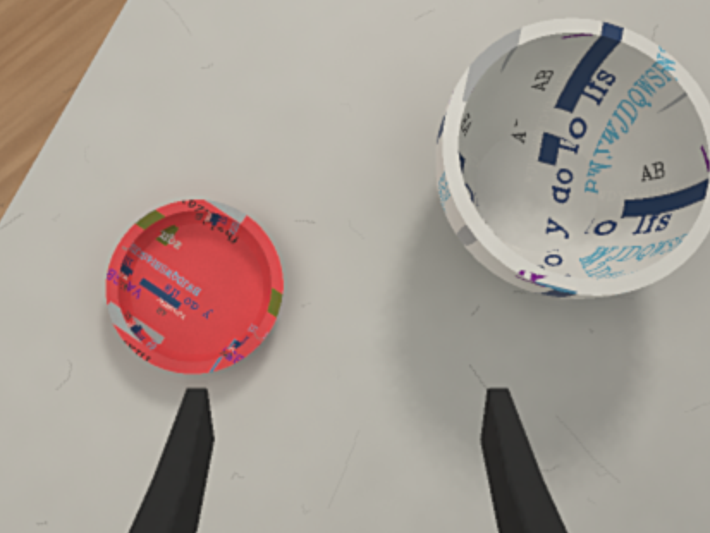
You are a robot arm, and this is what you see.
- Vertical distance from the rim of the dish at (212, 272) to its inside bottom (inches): 0.3 in
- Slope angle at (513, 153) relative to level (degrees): 0 deg
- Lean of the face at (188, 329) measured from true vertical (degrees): 90 deg
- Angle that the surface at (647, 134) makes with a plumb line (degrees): 20 deg
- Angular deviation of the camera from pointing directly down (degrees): 11 deg
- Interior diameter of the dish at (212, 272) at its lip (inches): 2.0 in
